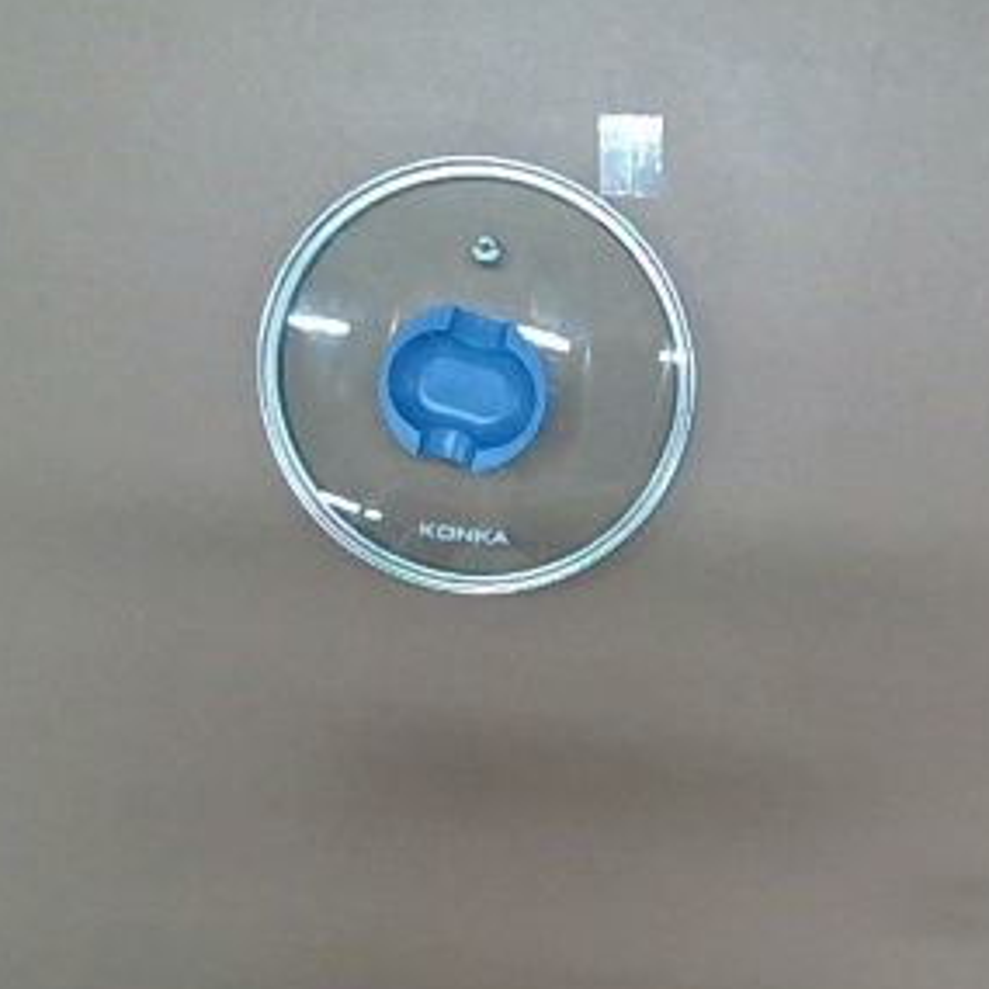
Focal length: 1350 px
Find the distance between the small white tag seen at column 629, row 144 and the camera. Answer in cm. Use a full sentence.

The camera is separated from the small white tag seen at column 629, row 144 by 52.0 cm.

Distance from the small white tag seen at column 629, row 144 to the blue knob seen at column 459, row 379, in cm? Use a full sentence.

Taking depth into account, the blue knob seen at column 459, row 379 and the small white tag seen at column 629, row 144 are 12.2 cm apart.

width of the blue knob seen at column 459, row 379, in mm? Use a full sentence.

The breadth of the blue knob seen at column 459, row 379 is about 60 mm.

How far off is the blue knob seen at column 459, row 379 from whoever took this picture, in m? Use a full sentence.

The camera is separated from the blue knob seen at column 459, row 379 by 0.480 m.

